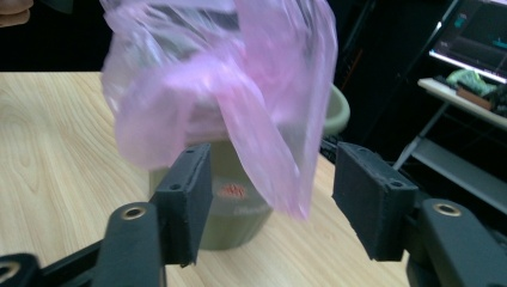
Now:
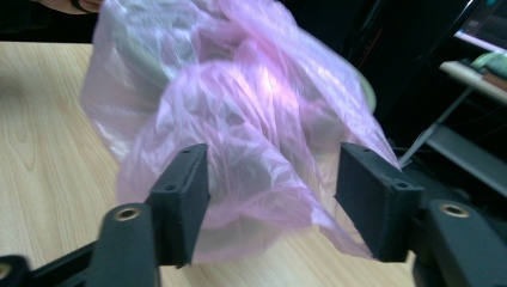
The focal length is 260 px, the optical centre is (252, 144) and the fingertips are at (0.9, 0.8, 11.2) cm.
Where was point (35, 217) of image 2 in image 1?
[41, 237]
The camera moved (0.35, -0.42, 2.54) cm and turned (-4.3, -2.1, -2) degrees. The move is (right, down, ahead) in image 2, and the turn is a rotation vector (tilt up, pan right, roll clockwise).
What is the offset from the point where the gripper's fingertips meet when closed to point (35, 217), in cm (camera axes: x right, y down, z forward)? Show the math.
In image 1: (41, 237)
Lens distortion: small
With the camera's turn undone = (41, 237) rotated by (4.3, 2.1, 2) degrees = (58, 206)
Parallax in x = 58 - 35 = 23 px
Pixels from centre = 58 - 252 = -194 px
Depth = (focal length * move right - pixels from centre * move ahead) / parallax = (260 * 0.35 - (-194) * 2.54) / 23 = (91 - (-492.76)) / 23 = 583.76 / 23 = 25.4 cm
Right of the camera ≈ -21.4 cm
Down from the camera ≈ 7.2 cm
From the fingertips = (right, down, depth) - fingertips = (-21.4, 7.2, 25.4) - (0.9, 0.8, 11.2) = (-22.3, 6.4, 14.2) cm
Is that point where the fingertips would close? no
